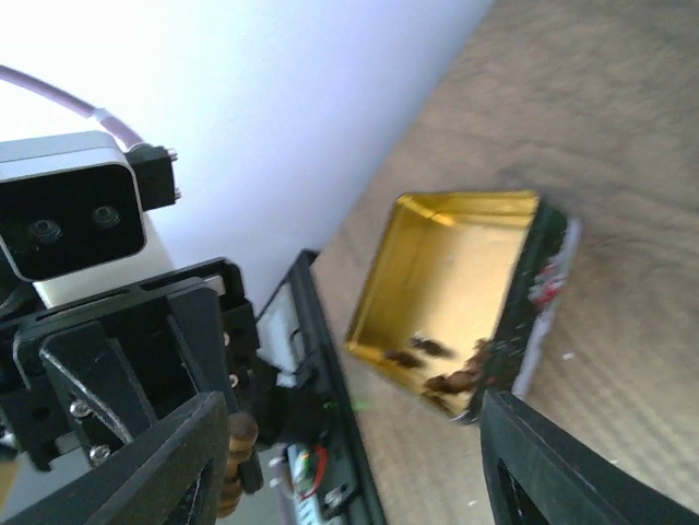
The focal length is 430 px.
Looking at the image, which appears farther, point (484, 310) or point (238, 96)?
point (238, 96)

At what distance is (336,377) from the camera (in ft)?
1.647

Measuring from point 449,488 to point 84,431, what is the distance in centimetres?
27.5

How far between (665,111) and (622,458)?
23.1 cm

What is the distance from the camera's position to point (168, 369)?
6.37 inches

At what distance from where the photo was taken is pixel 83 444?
0.157 meters

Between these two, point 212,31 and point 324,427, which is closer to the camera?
point 324,427

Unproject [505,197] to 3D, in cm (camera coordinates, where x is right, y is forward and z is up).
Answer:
(11.9, 31.9, 4.9)

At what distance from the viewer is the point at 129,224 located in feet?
0.517

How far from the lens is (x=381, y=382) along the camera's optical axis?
0.440m

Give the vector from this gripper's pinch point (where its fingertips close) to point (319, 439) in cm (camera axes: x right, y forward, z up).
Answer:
(-3.2, 37.1, -15.9)

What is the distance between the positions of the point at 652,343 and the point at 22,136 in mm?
652

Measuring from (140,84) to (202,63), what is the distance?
0.081m

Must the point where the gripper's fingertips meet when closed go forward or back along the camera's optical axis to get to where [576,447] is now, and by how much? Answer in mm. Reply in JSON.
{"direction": "back", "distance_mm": 31}

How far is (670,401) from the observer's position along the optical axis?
23.5 centimetres

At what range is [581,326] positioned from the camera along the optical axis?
28.9 centimetres

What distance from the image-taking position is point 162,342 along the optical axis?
16.2cm

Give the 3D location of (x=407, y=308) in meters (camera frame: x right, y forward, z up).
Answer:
(0.063, 0.443, -0.048)

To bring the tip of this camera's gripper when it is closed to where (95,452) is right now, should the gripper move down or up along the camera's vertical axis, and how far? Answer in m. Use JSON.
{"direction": "down", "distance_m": 0.035}

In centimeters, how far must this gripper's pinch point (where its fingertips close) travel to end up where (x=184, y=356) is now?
8.0

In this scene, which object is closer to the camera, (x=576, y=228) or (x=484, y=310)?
(x=576, y=228)

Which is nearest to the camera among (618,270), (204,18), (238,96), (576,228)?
(618,270)

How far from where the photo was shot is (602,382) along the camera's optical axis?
26.6cm

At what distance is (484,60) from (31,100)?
0.520m

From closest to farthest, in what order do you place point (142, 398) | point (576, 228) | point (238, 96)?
point (142, 398), point (576, 228), point (238, 96)

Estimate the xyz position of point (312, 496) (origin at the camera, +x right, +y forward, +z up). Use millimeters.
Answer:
(-37, 454, -251)

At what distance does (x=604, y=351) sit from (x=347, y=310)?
1.033 ft
